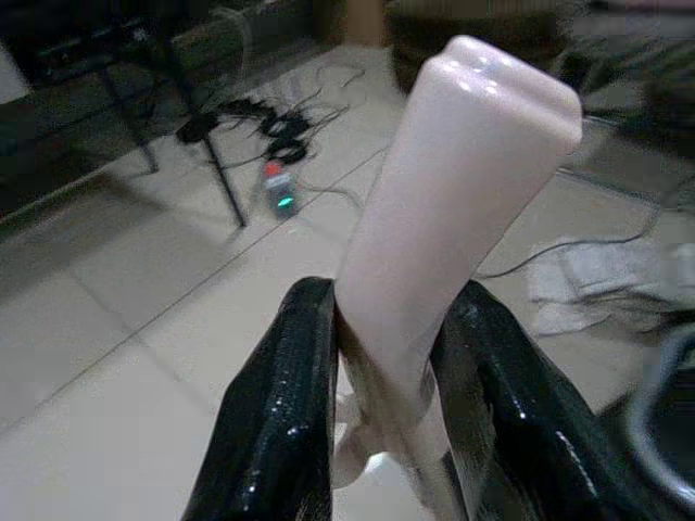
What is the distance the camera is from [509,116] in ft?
0.200

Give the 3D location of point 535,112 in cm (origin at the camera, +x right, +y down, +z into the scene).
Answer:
(2.6, -2.0, 6.1)

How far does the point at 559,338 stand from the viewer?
894mm

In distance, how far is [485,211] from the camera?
6.5 centimetres

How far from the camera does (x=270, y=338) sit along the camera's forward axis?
2.72 inches

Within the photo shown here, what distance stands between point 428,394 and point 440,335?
0.016m

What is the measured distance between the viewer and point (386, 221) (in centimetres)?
7.0

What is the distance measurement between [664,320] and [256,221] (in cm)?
102.2

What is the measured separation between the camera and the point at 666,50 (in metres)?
0.943

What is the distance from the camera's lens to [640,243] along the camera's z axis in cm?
95.2

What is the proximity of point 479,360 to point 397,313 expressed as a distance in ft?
0.053

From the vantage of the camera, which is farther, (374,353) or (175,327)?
(175,327)

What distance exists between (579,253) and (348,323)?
101.7 centimetres

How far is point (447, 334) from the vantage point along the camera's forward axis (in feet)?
0.242

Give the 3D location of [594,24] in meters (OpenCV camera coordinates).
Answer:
(0.575, -0.545, 1.031)

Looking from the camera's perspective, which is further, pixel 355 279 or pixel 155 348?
pixel 155 348

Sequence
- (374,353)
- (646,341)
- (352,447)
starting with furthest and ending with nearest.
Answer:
(646,341)
(352,447)
(374,353)

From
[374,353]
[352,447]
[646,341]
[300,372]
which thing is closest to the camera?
[300,372]

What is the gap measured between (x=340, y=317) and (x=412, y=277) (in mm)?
17

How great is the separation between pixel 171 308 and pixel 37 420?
34.8 centimetres

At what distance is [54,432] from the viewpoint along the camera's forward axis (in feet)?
2.943

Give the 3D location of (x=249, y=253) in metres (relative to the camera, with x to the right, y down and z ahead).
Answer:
(-0.274, -0.009, 1.213)

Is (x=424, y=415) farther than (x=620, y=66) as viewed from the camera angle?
No
